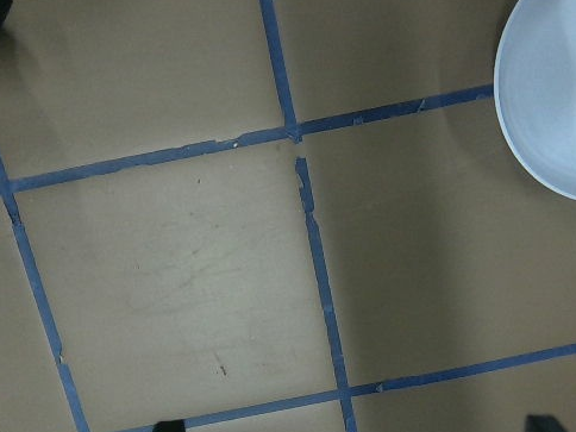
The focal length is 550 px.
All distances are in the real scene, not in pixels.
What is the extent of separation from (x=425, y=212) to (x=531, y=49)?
0.495ft

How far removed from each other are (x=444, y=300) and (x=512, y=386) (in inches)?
4.27

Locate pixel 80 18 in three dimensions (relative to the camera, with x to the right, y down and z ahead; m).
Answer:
(-0.159, -0.152, 0.434)

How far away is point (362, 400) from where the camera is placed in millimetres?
502

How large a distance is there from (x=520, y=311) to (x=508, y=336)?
26mm

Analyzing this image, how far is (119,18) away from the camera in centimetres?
43.4

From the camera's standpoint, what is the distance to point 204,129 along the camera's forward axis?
45.2cm

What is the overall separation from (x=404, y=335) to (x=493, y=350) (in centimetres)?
8.3

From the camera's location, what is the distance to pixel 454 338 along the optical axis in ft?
1.602

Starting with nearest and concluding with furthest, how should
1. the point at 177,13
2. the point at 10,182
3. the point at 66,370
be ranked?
the point at 177,13 → the point at 10,182 → the point at 66,370

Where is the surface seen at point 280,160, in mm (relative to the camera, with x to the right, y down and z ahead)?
(-6, -46, 456)

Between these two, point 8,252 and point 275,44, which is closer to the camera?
point 275,44

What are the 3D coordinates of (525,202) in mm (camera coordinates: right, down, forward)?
(201, -11, 461)

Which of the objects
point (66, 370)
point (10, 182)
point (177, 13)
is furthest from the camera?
point (66, 370)

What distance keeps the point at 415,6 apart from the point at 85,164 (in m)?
0.292

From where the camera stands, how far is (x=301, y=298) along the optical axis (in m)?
0.482

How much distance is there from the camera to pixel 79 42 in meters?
0.438

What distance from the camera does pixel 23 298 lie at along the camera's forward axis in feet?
1.589

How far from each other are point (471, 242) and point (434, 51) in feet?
0.529

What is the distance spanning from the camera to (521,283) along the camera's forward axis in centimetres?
47.6

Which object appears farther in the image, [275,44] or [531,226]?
[531,226]

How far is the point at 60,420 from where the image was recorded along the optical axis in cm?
50.9
